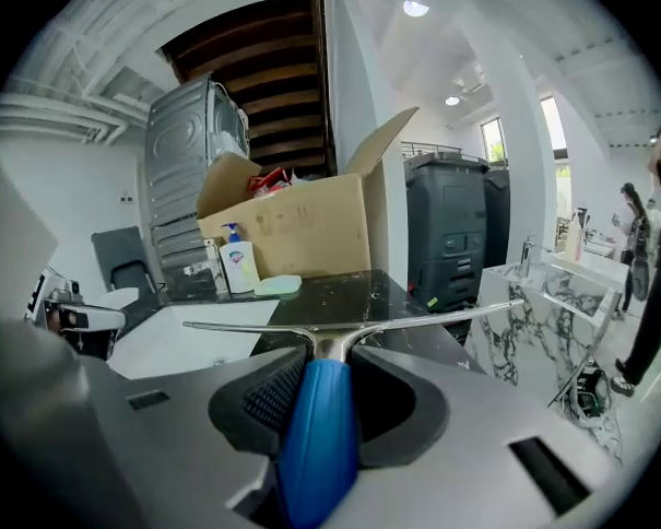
Depth-wise, which is further back, pixel (411,132) or pixel (379,136)? Answer: pixel (411,132)
the depth at pixel (356,223) (inches)? Roughly is fine. Number only. Answer: 18
Is pixel (286,369) in excess of 7 in from the lens? Answer: No
Camera-to-pixel (198,141) range (inches)? Roughly is fine. Number only. Answer: 23
